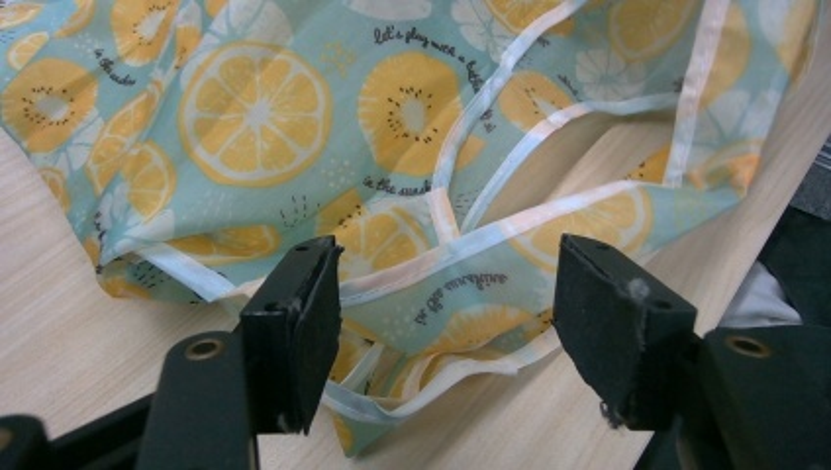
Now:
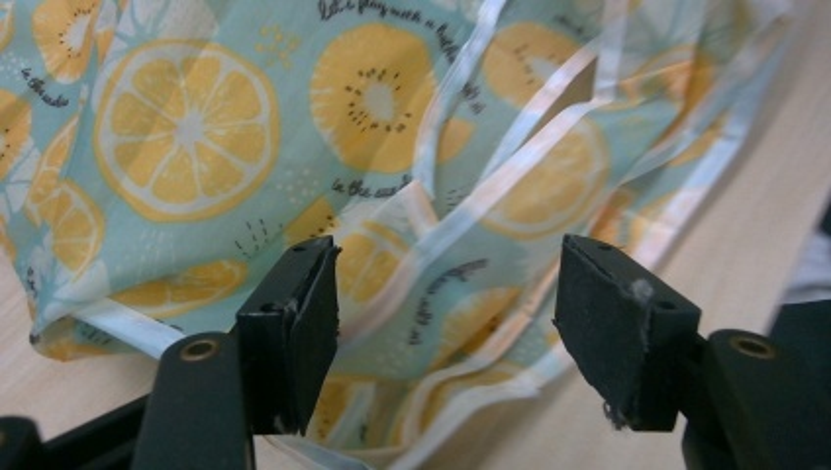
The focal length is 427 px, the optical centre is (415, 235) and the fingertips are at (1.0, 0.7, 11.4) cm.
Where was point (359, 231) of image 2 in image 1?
[387, 213]
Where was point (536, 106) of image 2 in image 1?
[539, 131]
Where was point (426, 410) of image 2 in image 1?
[424, 374]
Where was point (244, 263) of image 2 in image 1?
[279, 234]
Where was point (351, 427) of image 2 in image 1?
[359, 380]
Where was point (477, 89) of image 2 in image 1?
[491, 111]
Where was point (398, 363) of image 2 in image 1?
[400, 332]
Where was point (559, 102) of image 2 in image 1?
[558, 133]
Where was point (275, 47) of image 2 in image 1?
[335, 60]
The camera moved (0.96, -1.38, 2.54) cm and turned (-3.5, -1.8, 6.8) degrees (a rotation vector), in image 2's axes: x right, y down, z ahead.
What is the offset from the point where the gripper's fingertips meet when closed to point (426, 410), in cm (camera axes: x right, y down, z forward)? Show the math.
Same point in image 1: (424, 374)
Lens distortion: small
With the camera's turn undone = (424, 374) rotated by (3.5, 1.8, -6.8) degrees = (452, 343)
Shift in y = 343 - 410 = -67 px
Pixels from centre = 343 - 235 = 108 px
Depth = (focal length · move down - pixels from centre · move ahead) / shift = (427 · (-1.38) - 108 · 2.54) / (-67) = (-589.26 - 274.32) / (-67) = -863.58 / (-67) = 12.9 cm
Right of the camera = (x - centre x) · depth / focal length = (426 - 415) · 12.9 / 427 = 0.3 cm
Down from the camera = (y - centre y) · depth / focal length = (410 - 235) · 12.9 / 427 = 5.3 cm
Offset = (right, down, depth) - fingertips = (0.3, 5.3, 12.9) - (1.0, 0.7, 11.4) = (-0.7, 4.6, 1.5) cm
If I closed now, would that point be between the fingertips? no
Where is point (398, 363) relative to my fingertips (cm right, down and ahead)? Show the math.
Same point in image 1: (400, 332)
Lens distortion: small
With the camera's turn undone = (400, 332) rotated by (3.5, 1.8, -6.8) degrees = (423, 305)
Shift in y = 305 - 363 = -58 px
Pixels from centre = 305 - 235 = 70 px
Depth = (focal length · move down - pixels from centre · move ahead) / shift = (427 · (-1.38) - 70 · 2.54) / (-58) = (-589.26 - 177.8) / (-58) = -767.06 / (-58) = 13.2 cm
Right of the camera = (x - centre x) · depth / focal length = (398 - 415) · 13.2 / 427 = -0.5 cm
Down from the camera = (y - centre y) · depth / focal length = (363 - 235) · 13.2 / 427 = 4.0 cm
Offset = (right, down, depth) - fingertips = (-0.5, 4.0, 13.2) - (1.0, 0.7, 11.4) = (-1.5, 3.3, 1.8) cm
If I closed now, would that point be between the fingertips? no
